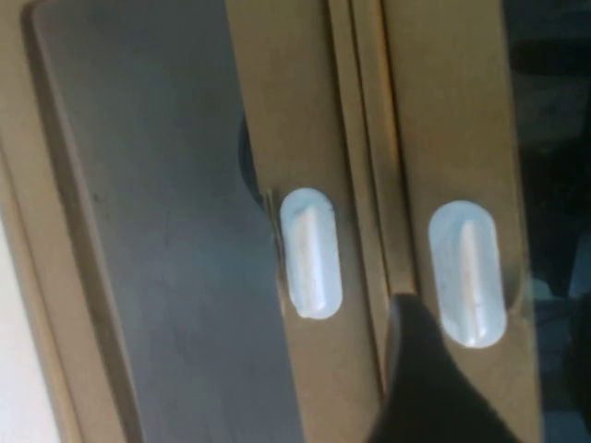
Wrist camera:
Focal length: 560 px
3D distance between the point at (400, 423) and the point at (539, 429)	1.1 centimetres
distance from the point at (438, 338) to the point at (421, 324)	0.6 centimetres
the point at (34, 425) depth value	21.7 centimetres
camera-to-point at (539, 429) distance	4.5 centimetres
depth at the point at (400, 423)	4.6 centimetres
the point at (452, 422) distance from viewpoint	4.5 centimetres
the point at (438, 338) camera range	8.2 centimetres
range the point at (452, 422) to the point at (419, 362)	1.7 centimetres
